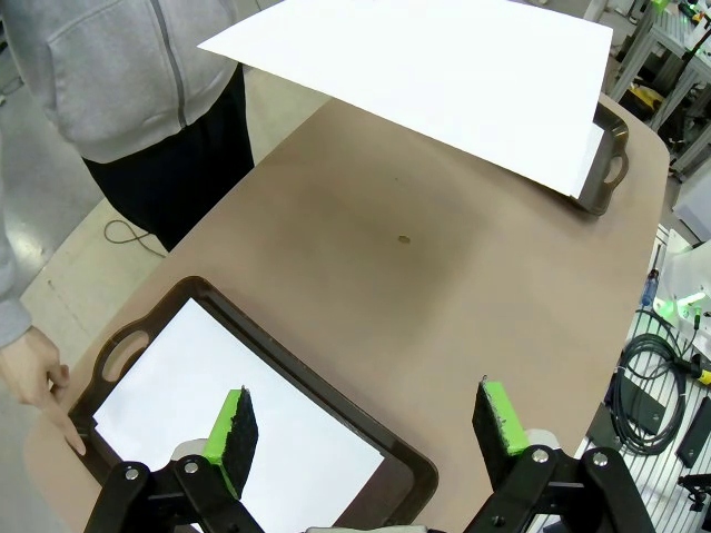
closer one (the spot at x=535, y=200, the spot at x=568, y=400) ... the spot at x=568, y=400
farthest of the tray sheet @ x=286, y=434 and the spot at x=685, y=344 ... the spot at x=685, y=344
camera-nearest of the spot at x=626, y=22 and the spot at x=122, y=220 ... the spot at x=122, y=220
